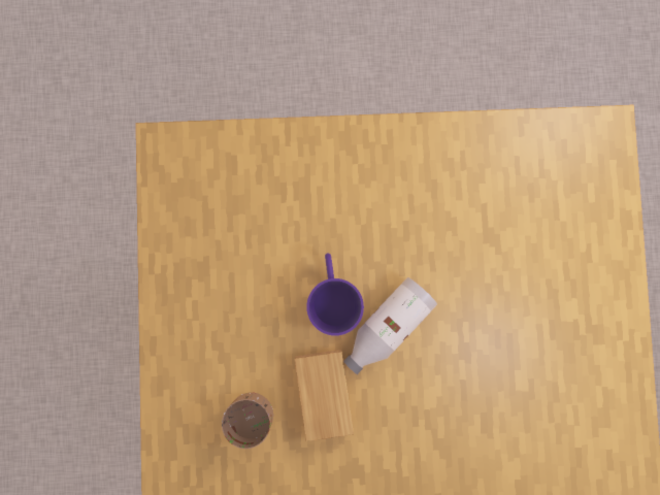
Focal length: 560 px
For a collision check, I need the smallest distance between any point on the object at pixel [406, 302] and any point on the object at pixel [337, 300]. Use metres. Approx. 0.01 metres
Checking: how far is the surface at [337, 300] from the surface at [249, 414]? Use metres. Approx. 0.23 metres
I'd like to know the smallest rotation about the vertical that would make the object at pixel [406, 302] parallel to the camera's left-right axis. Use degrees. Approx. 47 degrees
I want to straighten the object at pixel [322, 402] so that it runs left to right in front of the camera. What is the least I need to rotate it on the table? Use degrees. Approx. 82 degrees
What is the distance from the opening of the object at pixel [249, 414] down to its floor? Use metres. Approx. 0.05 metres
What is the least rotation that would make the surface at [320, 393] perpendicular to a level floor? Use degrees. Approx. 90 degrees
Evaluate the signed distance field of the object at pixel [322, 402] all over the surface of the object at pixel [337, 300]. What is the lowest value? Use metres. Approx. 0.03 metres
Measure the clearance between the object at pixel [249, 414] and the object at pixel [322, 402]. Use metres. Approx. 0.05 metres
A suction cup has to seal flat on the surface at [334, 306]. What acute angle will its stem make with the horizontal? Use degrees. Approx. 90 degrees
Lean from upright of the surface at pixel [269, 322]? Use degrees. Approx. 90 degrees
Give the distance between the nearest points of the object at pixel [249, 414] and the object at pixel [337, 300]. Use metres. Approx. 0.14 metres
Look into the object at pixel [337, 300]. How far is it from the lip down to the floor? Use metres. Approx. 0.07 metres
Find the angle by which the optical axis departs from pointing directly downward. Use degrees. Approx. 4 degrees
